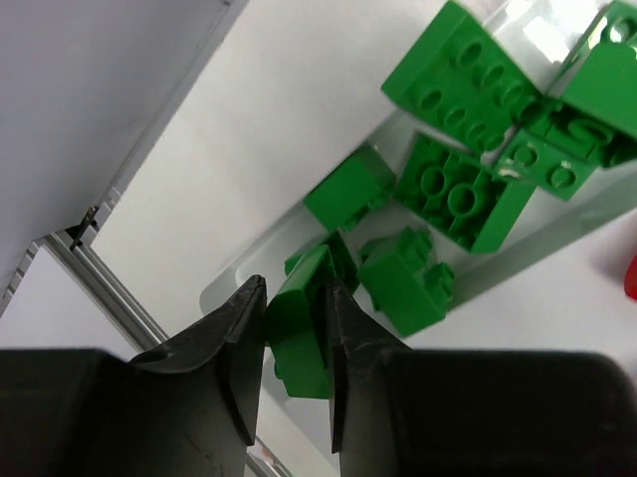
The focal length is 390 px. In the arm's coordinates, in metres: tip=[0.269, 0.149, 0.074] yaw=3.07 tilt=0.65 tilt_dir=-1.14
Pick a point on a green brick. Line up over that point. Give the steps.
Green brick: pixel (456, 79)
Where the gripper would land: (339, 241)
Error right in the image ≈ 0.050 m
Error up in the image ≈ 0.073 m
Image right, in the arm's axes = (cos(yaw), sin(yaw)) = (cos(3.07), sin(3.07)) = (-0.997, 0.072)
Image up, in the arm's axes = (-sin(yaw), cos(yaw)) = (-0.072, -0.997)
Move = error right · image right + error up · image up = 0.050 · (-0.997, 0.072) + 0.073 · (-0.072, -0.997) = (-0.055, -0.069) m
Goal = tip + move = (0.269, 0.149) + (-0.055, -0.069) = (0.214, 0.080) m
Distance to move = √((-0.055)² + (-0.069)²) = 0.088 m
Lined up already (within 0.02 m)? 0.088 ≥ 0.02, so no
